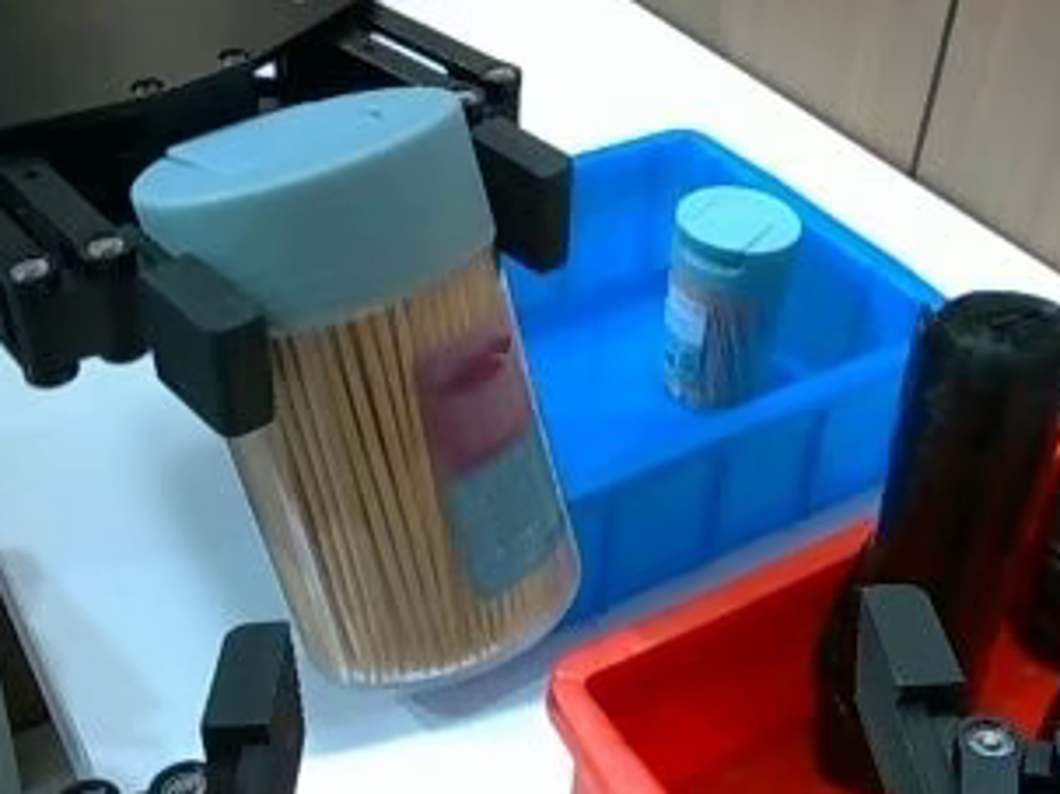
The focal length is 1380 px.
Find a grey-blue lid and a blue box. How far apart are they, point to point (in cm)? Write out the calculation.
Grey-blue lid: at (337, 204), depth ≈ 18.0 cm
Blue box: at (673, 484), depth ≈ 45.2 cm
Offset across the image ≈ 11.3 cm
Depth offset = 45.2 − 18.0 = 27.2 cm
Total distance = √(offset across the image² + depth offset²) = √(11.3² + 27.2²) = 29.5 cm
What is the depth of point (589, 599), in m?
0.455
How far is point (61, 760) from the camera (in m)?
1.080
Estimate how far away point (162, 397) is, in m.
0.543
